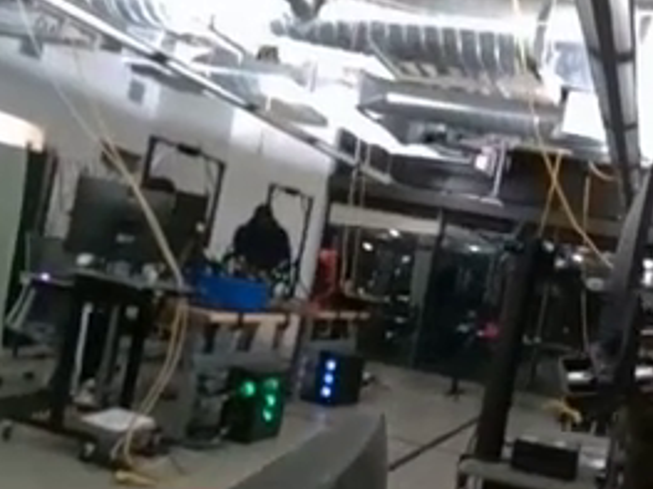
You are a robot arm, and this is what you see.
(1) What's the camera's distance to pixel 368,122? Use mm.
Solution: 6028 mm
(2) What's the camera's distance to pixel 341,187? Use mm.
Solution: 6141 mm
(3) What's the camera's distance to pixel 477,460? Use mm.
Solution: 1325 mm
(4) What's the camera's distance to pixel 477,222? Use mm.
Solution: 5826 mm
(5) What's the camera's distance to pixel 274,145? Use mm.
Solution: 6138 mm
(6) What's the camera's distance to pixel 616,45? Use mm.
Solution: 3015 mm
